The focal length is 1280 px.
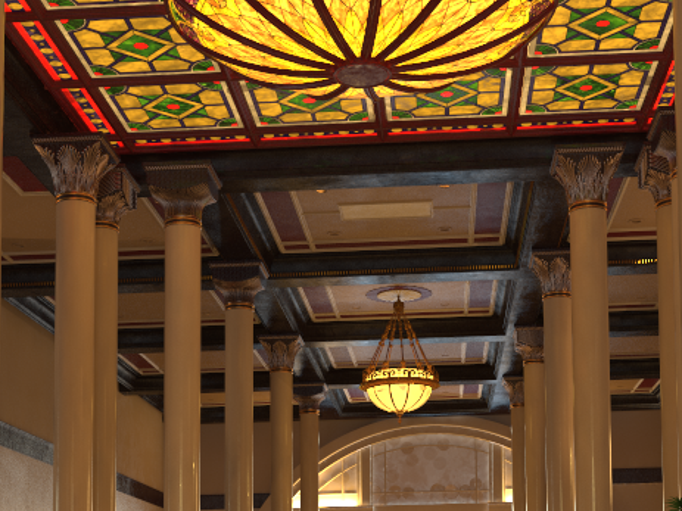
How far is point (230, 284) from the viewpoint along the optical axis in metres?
16.1

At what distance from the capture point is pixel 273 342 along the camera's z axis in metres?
20.0

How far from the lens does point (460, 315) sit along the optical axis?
66.6 ft

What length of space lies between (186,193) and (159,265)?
440cm

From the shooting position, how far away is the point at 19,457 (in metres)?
18.7

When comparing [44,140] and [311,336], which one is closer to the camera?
[44,140]

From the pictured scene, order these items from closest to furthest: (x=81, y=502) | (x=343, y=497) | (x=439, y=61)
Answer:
(x=439, y=61) → (x=81, y=502) → (x=343, y=497)

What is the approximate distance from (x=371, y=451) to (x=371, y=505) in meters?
1.23

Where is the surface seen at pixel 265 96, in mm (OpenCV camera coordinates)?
(-697, -1388, 12135)

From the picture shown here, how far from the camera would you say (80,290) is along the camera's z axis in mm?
11879

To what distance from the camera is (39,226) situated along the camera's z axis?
51.6 ft

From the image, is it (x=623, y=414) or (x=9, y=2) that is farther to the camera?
(x=623, y=414)

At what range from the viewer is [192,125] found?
12771 millimetres

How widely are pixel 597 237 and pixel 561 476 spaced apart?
390 cm

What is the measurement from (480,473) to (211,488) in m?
6.05

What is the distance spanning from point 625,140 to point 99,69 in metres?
5.11

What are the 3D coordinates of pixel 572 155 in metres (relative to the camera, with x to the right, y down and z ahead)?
(2.18, -0.92, 12.55)

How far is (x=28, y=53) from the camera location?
36.6 ft

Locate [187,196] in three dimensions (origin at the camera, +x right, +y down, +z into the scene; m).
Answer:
(-1.50, -0.54, 12.87)

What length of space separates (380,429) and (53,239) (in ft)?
43.8

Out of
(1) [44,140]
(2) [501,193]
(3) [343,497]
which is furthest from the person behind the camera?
(3) [343,497]

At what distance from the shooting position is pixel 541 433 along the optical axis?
19400 mm
